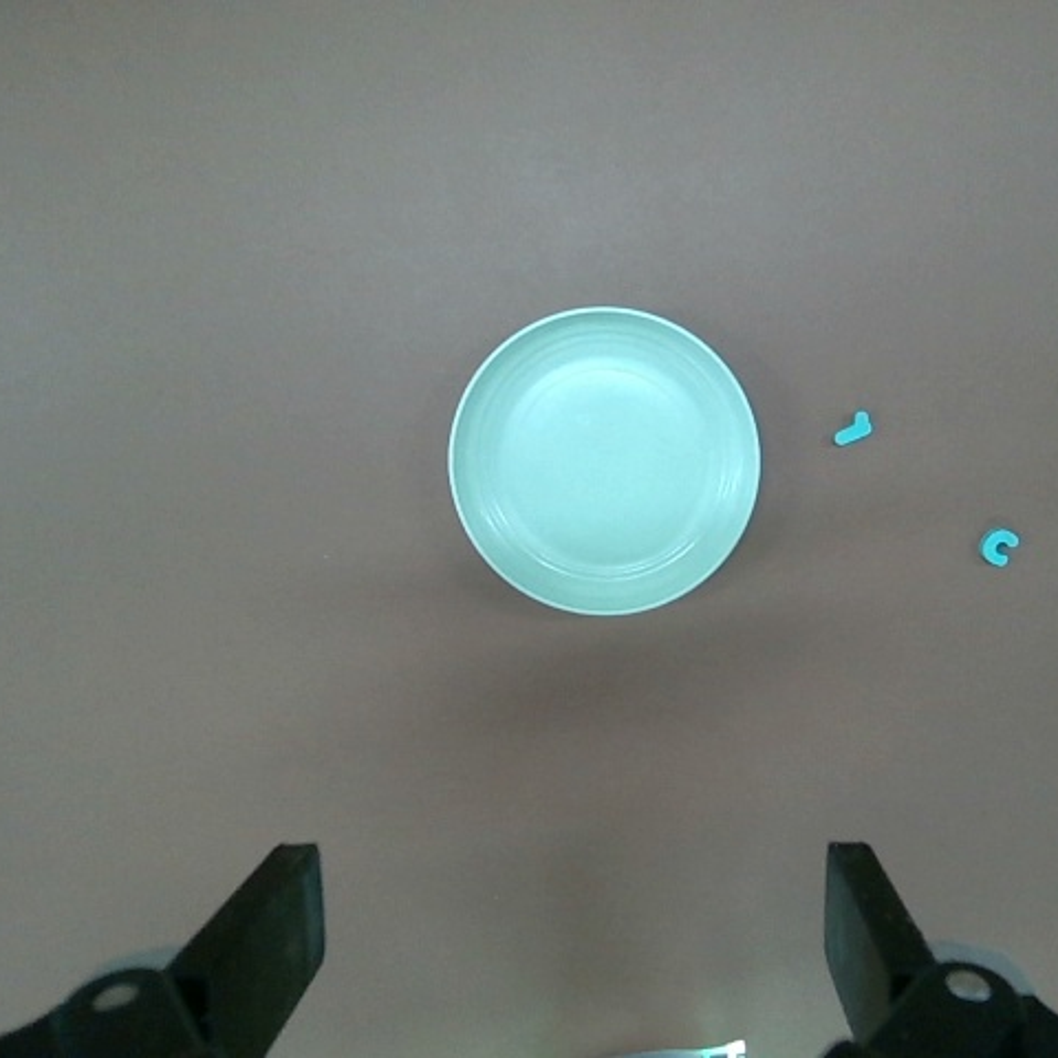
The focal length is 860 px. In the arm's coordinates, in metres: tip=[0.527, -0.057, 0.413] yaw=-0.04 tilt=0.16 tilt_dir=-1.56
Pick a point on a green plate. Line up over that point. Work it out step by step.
Green plate: at (607, 446)
Going straight down, the gripper lands at: (608, 482)
Offset right in the picture ≈ 0.000 m
Offset up in the picture ≈ 0.024 m
Picture right, in the arm's axes = (cos(yaw), sin(yaw)) = (cos(-0.04), sin(-0.04)) = (0.999, -0.040)
Picture up, in the arm's axes = (-sin(yaw), cos(yaw)) = (0.040, 0.999)
Move = offset right · picture right + offset up · picture up = 0.000 · (0.999, -0.040) + 0.024 · (0.040, 0.999) = (0.001, 0.024) m
New position = tip + move = (0.527, -0.057) + (0.001, 0.024) = (0.528, -0.033) m
Length of the move = √(0.001² + 0.024²) = 0.024 m
Lined up to begin with (within 0.02 m)? 0.024 ≥ 0.02, so no
